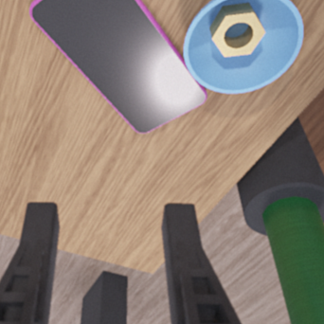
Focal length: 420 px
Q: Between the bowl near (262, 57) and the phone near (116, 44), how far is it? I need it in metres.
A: 0.113 metres
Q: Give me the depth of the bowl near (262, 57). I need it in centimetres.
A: 33.5 centimetres
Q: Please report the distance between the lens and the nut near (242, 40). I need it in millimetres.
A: 320 millimetres
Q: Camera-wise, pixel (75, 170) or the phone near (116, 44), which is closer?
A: The phone near (116, 44)
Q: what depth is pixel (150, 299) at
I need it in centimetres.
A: 229.5 centimetres
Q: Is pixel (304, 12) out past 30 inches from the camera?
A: No
